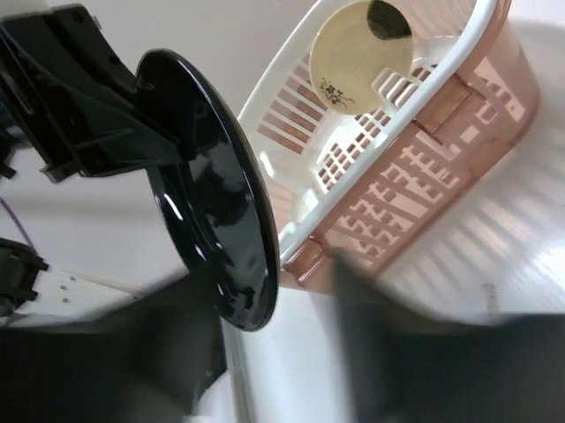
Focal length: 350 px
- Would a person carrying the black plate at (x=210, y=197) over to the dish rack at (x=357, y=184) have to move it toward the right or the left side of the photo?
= right
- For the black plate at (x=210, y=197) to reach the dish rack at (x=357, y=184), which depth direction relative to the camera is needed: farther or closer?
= farther
